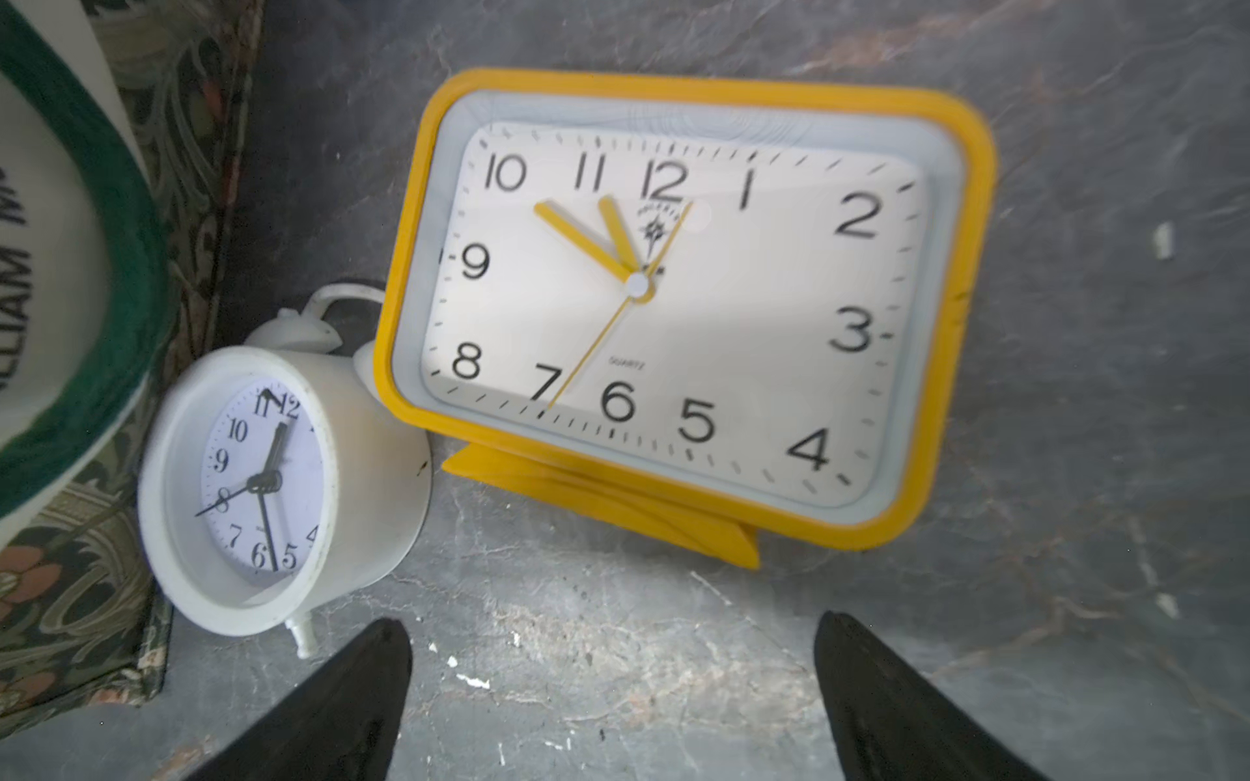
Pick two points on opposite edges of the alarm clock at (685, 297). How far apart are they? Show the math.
True size ≈ 14.9 cm
Edge pixels: (397, 239), (958, 353)
Apparent size = √((958 − 397)² + (353 − 239)²) = 572 px
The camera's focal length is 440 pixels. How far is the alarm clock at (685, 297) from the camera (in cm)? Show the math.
Depth = focal length × true size ÷ apparent size = 440 × 14.9 ÷ 572 = 11.5 cm
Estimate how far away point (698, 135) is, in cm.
12.0
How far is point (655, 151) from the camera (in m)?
0.124
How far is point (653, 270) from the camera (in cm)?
12.3
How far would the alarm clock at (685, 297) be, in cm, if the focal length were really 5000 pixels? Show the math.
Depth = focal length × true size ÷ apparent size = 5000 × 14.9 ÷ 572 = 130.2 cm
